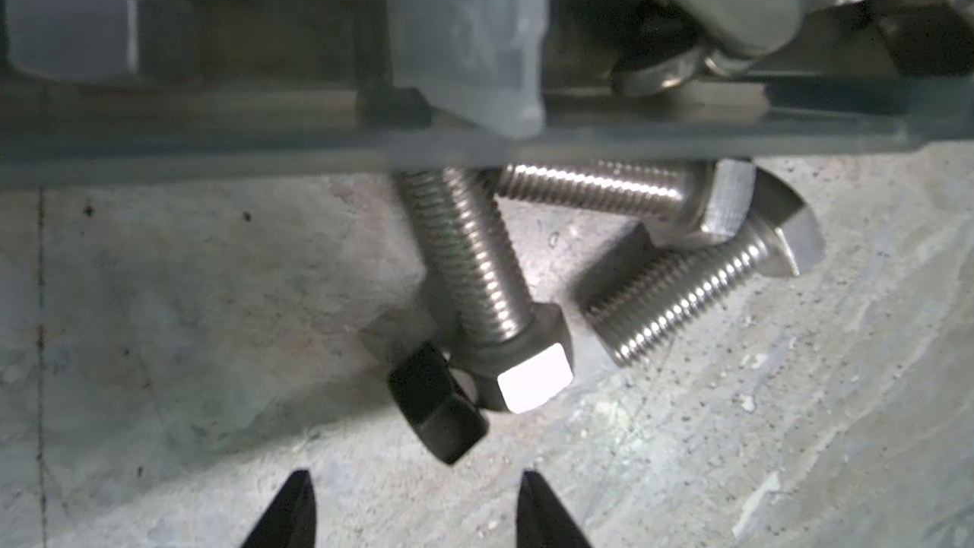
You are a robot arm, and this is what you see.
- Does a band rising from the image's bottom edge touch the black nut near <438, 404> before it touches the silver screw near <474, 270>? Return JSON.
- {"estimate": "yes"}
- In top-left-origin pixel coordinates, is the y of the black nut near <438, 404> minus the y of the silver screw near <474, 270> negative or positive? Return JSON.
- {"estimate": "positive"}
